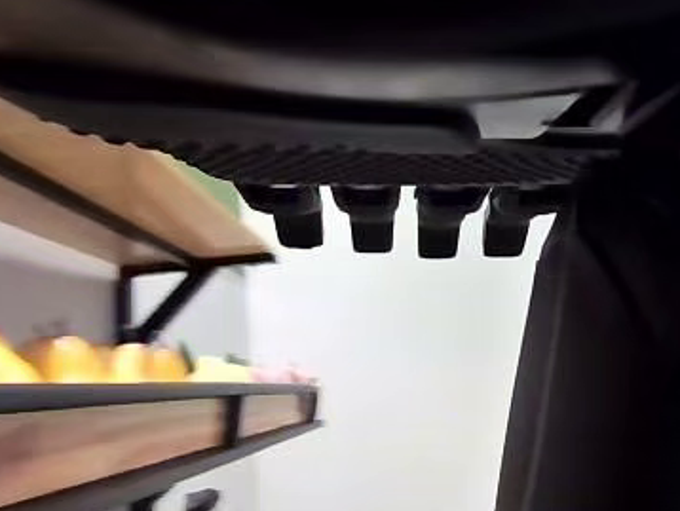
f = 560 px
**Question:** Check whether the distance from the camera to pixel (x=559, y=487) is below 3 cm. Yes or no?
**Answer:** No

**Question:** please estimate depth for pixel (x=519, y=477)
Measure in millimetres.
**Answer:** About 68 mm

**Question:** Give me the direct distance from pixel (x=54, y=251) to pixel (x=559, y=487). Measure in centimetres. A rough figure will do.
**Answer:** About 95 cm

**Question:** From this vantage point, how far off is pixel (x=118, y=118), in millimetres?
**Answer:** About 64 mm

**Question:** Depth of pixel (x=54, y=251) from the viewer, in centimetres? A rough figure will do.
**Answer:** About 90 cm

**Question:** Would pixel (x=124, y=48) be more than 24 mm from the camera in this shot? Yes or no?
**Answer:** Yes

